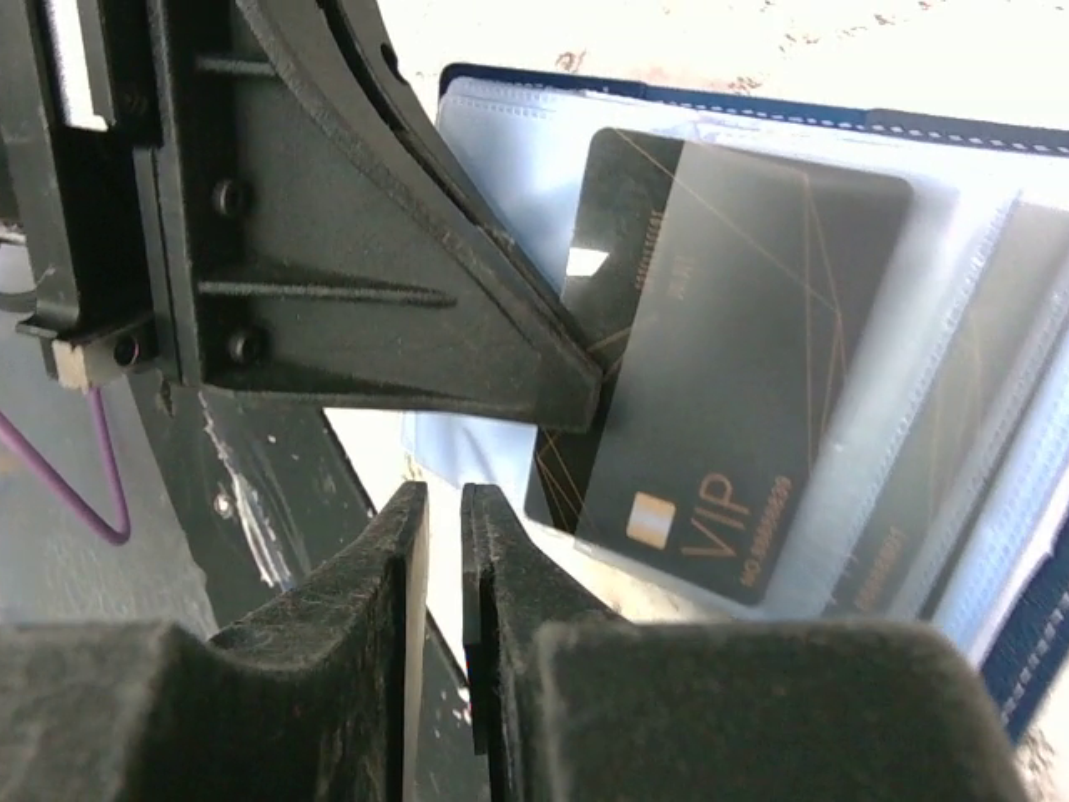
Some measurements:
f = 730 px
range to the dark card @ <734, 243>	5.2 inches.
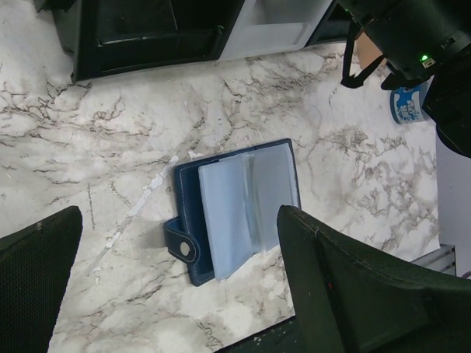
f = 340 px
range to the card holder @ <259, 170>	12.7 inches.
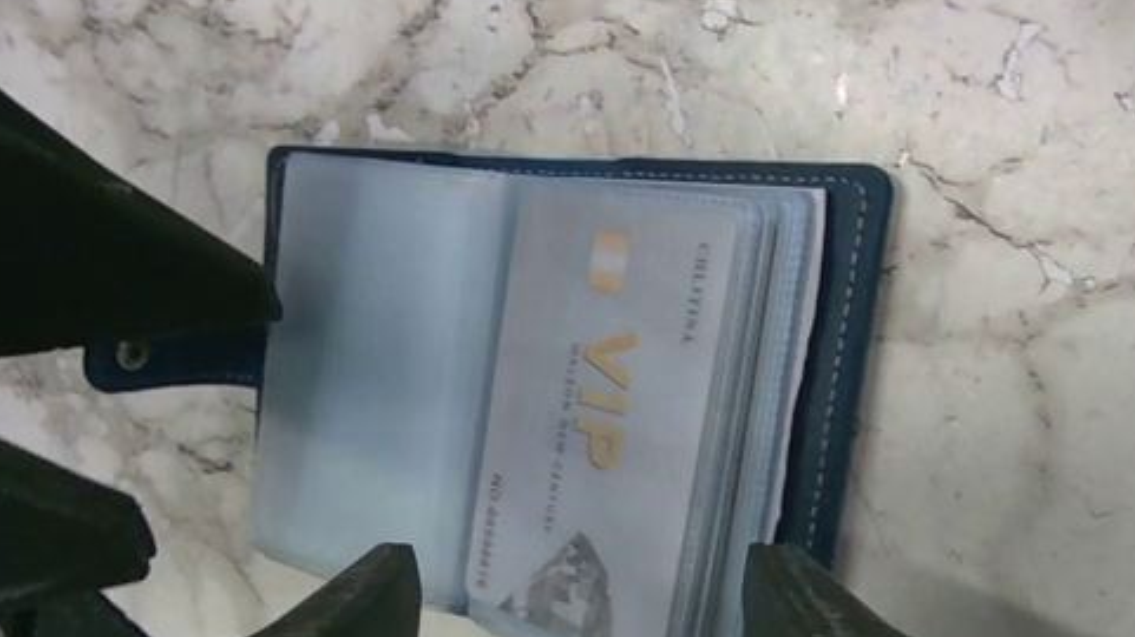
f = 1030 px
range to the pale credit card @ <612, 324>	7.7 inches.
